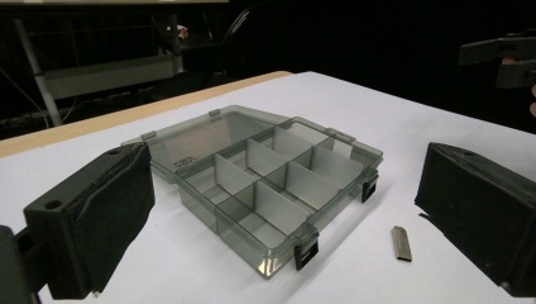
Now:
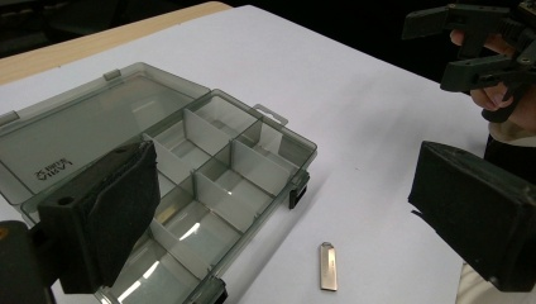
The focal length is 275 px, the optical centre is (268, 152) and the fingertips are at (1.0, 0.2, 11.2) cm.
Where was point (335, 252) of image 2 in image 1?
[408, 234]
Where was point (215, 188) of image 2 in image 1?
[307, 172]
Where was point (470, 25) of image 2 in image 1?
[520, 52]
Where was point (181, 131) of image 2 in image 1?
[270, 145]
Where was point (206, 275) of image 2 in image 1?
[305, 220]
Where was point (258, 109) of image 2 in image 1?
[330, 131]
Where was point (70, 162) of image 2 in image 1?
[195, 158]
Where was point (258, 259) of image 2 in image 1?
[338, 234]
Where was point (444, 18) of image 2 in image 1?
[495, 47]
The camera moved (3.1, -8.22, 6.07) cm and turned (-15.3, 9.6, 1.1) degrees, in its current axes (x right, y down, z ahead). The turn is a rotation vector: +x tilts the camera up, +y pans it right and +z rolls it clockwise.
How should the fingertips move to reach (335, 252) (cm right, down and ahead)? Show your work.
Same point in image 1: (408, 234)
Lens distortion: small
With the camera's turn undone = (408, 234) rotated by (15.3, -9.6, -1.1) degrees = (350, 153)
Parallax in y = 153 − 252 = -99 px
Pixels from centre = 153 − 152 = 1 px
Depth = (focal length × move down − pixels from centre × move ahead) ÷ parallax = (275 × (-8.22) − 1 × 6.07) ÷ (-99) = (-2260.5 − 6.07) ÷ (-99) = -2266.57 ÷ (-99) = 22.9 cm
Right of the camera = (x − centre x) × depth ÷ focal length = (335 − 268) × 22.9 ÷ 275 = 5.6 cm
Down from the camera = (y − centre y) × depth ÷ focal length = (252 − 152) × 22.9 ÷ 275 = 8.3 cm
From the fingertips = (right, down, depth) − fingertips = (5.6, 8.3, 22.9) − (1.0, 0.2, 11.2) = (4.6, 8.1, 11.7) cm
Between the fingers? no
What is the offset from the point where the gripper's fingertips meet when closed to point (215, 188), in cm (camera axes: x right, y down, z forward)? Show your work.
Same point in image 1: (307, 172)
Lens distortion: small
With the camera's turn undone = (307, 172) rotated by (15.3, -9.6, -1.1) degrees = (260, 98)
Parallax in y = 98 − 188 = -90 px
Pixels from centre = 98 − 152 = -54 px
Depth = (focal length × move down − pixels from centre × move ahead) ÷ parallax = (275 × (-8.22) − (-54) × 6.07) ÷ (-90) = (-2260.5 − (-327.78)) ÷ (-90) = -1932.72 ÷ (-90) = 21.5 cm
Right of the camera = (x − centre x) × depth ÷ focal length = (215 − 268) × 21.5 ÷ 275 = -4.1 cm
Down from the camera = (y − centre y) × depth ÷ focal length = (188 − 152) × 21.5 ÷ 275 = 2.8 cm
From the fingertips = (right, down, depth) − fingertips = (-4.1, 2.8, 21.5) − (1.0, 0.2, 11.2) = (-5.1, 2.6, 10.3) cm
Between the fingers? no
